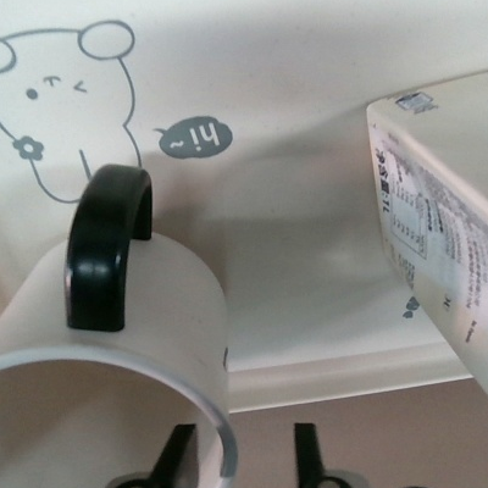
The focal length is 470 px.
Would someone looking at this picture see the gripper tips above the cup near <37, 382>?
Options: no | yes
no

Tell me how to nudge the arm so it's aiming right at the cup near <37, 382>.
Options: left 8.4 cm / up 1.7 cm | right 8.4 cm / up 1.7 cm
left 8.4 cm / up 1.7 cm

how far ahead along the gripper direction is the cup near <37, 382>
2.2 cm

